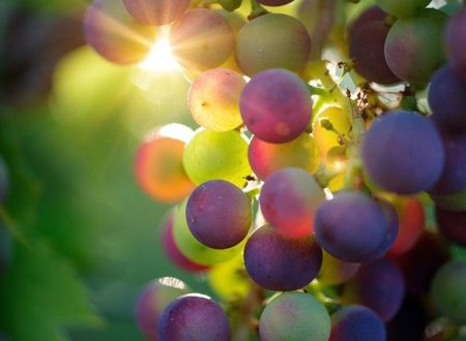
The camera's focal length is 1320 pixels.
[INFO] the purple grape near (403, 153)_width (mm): 15
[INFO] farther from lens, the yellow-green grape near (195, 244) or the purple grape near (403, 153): yellow-green grape
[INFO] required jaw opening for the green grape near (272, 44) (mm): 14
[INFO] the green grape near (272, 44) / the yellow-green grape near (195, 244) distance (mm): 52
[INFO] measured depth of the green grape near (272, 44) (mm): 251
